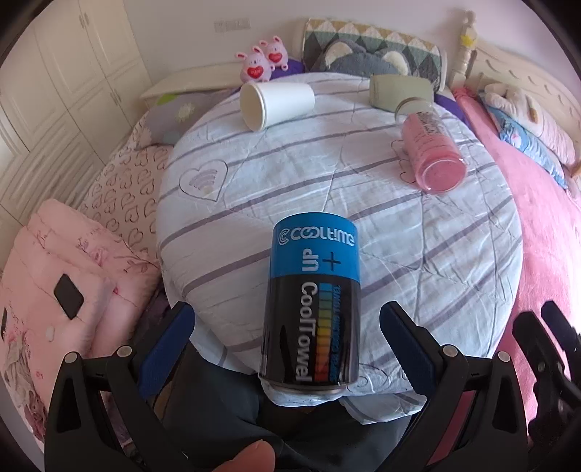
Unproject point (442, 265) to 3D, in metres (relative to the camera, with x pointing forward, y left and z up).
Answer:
(0.179, -0.154, -0.026)

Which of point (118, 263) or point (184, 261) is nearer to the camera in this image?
point (184, 261)

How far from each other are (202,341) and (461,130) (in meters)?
0.536

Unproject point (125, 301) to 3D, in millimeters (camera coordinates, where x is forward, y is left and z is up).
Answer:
(470, 428, -168)

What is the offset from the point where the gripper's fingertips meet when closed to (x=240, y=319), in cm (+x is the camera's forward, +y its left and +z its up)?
(4.6, 3.7, -3.2)

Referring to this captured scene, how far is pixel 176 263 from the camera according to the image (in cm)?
20.7

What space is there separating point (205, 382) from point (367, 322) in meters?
0.293

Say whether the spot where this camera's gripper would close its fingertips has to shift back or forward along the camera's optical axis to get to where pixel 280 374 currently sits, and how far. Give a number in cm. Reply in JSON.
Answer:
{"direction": "back", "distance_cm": 2.5}

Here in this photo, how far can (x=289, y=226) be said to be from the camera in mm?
147

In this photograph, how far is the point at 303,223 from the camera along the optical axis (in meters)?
0.143

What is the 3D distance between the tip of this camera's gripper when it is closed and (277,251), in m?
0.031

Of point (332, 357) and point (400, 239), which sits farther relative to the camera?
point (400, 239)

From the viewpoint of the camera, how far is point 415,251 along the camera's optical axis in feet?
0.624

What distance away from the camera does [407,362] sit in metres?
0.074

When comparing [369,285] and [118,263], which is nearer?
[369,285]

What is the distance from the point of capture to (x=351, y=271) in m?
0.133

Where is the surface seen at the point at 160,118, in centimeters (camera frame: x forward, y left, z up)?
(94.2, 67.1, 64.9)

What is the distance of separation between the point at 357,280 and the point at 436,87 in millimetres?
1100

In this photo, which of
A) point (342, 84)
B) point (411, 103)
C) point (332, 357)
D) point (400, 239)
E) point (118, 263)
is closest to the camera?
point (332, 357)

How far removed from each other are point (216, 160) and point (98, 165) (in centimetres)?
177.0

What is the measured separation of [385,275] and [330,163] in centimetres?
14.3

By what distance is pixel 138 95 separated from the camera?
4.294ft

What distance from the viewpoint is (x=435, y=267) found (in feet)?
0.588

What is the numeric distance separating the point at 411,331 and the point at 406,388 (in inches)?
5.05

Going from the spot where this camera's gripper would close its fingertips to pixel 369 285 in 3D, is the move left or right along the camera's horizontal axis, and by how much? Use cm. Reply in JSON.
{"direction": "right", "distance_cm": 7.2}

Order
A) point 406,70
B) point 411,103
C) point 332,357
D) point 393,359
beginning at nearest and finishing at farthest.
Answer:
1. point 332,357
2. point 393,359
3. point 411,103
4. point 406,70

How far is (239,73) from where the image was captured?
1.013m
